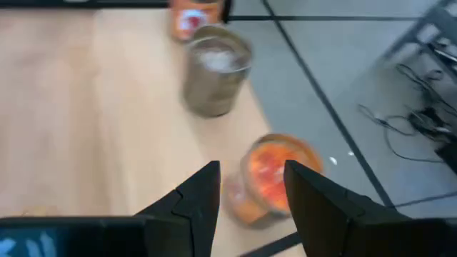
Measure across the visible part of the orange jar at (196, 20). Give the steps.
Real size ≈ 7.1 cm
Opposite edges: (171, 20), (219, 20)
Size in the image = 219 − 171 = 48 px
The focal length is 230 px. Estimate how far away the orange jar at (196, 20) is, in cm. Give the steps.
Distance = focal length × real size / size in the image = 230 × 7.1 / 48 = 34.0 cm
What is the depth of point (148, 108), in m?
0.300
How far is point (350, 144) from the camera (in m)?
1.648
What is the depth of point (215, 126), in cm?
31.0
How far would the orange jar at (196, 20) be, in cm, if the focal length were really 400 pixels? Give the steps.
Distance = focal length × real size / size in the image = 400 × 7.1 / 48 = 59.2 cm
